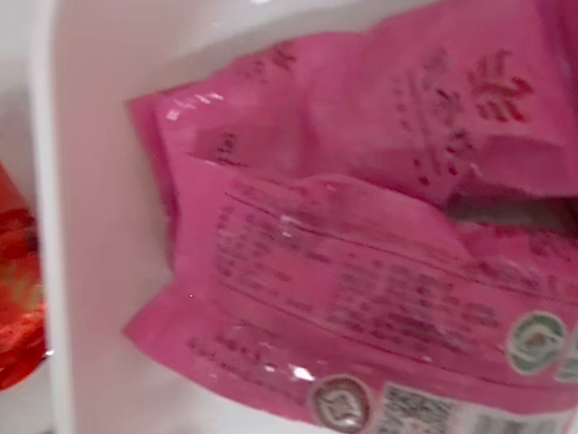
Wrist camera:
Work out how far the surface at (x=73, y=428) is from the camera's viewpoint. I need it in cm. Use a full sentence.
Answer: In this image, the depth of the surface at (x=73, y=428) is roughly 14.8 centimeters.
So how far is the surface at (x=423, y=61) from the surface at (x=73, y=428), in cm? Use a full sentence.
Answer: As the crow flies, the surface at (x=423, y=61) to the surface at (x=73, y=428) is 12.4 centimeters.
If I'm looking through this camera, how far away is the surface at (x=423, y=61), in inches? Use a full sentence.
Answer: From the lens, the surface at (x=423, y=61) is about 5.8 inches away.
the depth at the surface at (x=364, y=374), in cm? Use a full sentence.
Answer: The surface at (x=364, y=374) appears at a camera distance of 13.8 centimeters.
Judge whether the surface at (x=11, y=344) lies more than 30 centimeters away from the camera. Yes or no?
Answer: no
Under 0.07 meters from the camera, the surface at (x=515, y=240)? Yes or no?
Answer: no
